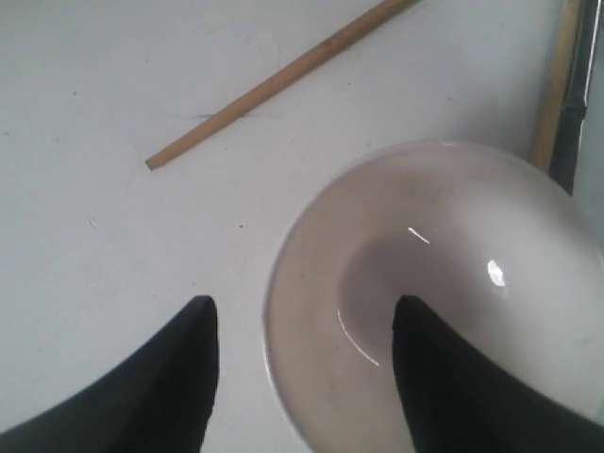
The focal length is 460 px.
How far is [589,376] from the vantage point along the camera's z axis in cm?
14.3

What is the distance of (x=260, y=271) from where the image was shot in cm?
19.4

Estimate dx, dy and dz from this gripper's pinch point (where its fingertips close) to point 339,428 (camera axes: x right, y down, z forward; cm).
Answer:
(1.1, 4.0, 3.2)

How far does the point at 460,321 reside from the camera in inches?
7.47

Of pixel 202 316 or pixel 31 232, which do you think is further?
pixel 31 232

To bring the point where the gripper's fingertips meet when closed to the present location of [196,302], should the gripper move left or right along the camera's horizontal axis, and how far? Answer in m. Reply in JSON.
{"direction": "left", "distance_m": 0.026}

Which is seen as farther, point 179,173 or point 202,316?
point 179,173

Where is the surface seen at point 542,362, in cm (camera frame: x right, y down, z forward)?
(8.1, 5.3, 15.7)

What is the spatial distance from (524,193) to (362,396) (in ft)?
0.30

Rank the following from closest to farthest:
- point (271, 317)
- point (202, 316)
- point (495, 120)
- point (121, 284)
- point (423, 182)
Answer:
point (202, 316)
point (271, 317)
point (423, 182)
point (121, 284)
point (495, 120)

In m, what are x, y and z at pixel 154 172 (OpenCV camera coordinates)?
(-0.061, -0.014, 0.194)

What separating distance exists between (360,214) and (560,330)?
78 mm

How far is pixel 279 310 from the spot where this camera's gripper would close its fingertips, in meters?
0.04

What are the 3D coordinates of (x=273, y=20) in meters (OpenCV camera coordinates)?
(-0.012, -0.082, 0.206)

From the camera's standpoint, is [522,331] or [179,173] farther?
[179,173]

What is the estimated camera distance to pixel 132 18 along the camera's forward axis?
200 millimetres

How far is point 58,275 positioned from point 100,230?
23 mm

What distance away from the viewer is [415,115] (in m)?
0.21

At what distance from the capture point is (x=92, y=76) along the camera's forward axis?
0.642 ft

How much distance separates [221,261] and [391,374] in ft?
0.27

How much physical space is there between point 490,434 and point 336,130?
154 millimetres

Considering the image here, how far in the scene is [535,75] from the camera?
0.702 ft

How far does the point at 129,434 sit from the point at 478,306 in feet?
0.51

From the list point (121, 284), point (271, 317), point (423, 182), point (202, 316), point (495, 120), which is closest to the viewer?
point (202, 316)

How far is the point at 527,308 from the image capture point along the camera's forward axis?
16.6cm

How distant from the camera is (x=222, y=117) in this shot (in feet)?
0.65

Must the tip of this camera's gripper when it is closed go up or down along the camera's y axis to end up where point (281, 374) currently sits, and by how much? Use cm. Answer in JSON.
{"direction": "down", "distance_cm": 2.0}
